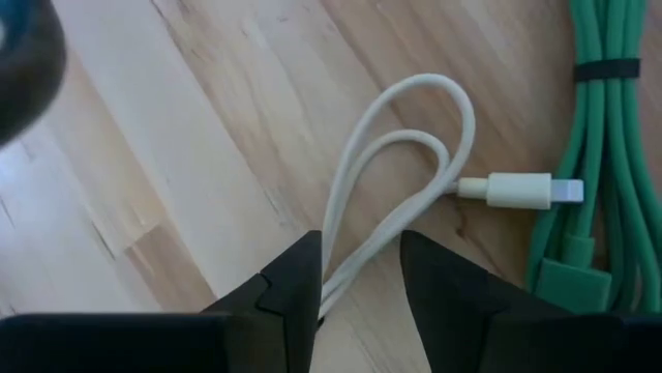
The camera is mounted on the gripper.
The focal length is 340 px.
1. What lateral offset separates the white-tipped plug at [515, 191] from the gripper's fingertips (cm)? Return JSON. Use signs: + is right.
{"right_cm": 4.0}
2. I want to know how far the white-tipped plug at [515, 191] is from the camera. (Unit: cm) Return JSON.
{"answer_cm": 9.2}
